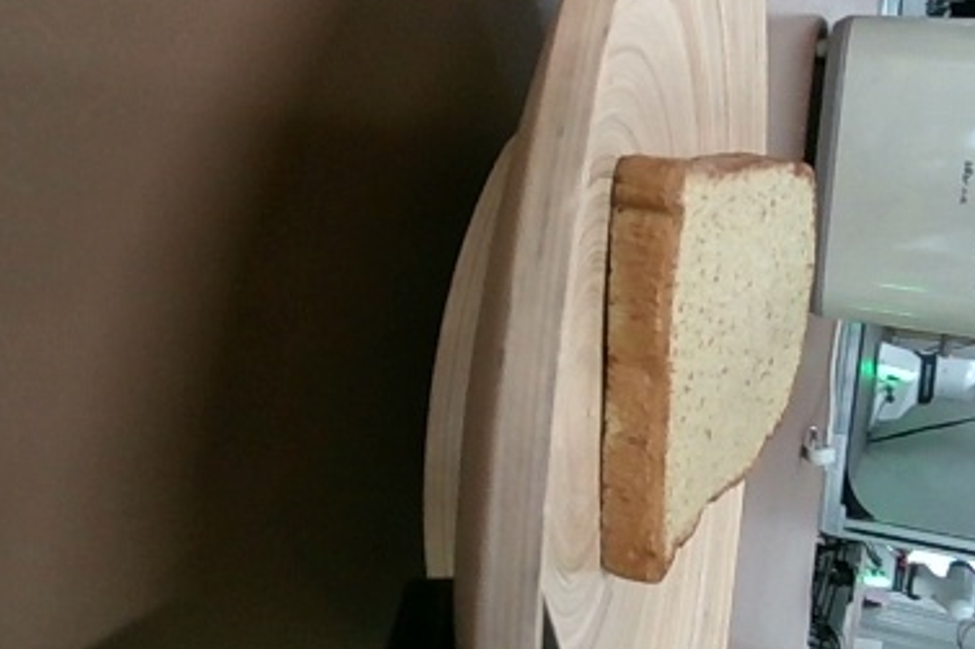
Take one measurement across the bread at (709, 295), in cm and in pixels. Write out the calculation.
True size: about 8.4 cm
Endpoints: (701, 510), (715, 156)
Size in pixels = sqrt((715 - 701)^2 + (510 - 156)^2) = 354 px
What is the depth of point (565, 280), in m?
0.119
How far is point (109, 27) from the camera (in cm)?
13.5
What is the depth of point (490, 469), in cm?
11.5
